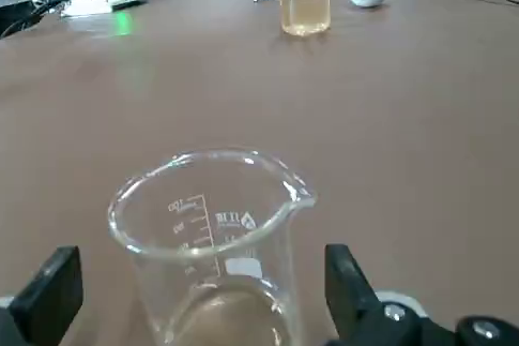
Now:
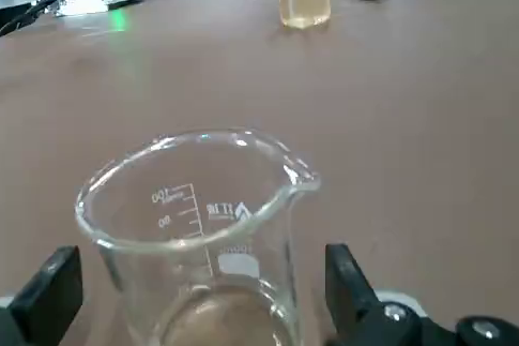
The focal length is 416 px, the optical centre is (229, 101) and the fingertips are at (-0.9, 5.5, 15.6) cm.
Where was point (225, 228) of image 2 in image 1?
[234, 238]
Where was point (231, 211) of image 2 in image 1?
[237, 219]
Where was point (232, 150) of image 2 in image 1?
[240, 167]
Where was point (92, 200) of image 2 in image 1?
[122, 211]
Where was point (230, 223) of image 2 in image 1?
[237, 231]
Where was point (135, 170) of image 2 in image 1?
[156, 183]
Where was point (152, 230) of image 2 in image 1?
[168, 236]
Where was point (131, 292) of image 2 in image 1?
[151, 290]
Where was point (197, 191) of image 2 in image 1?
[208, 201]
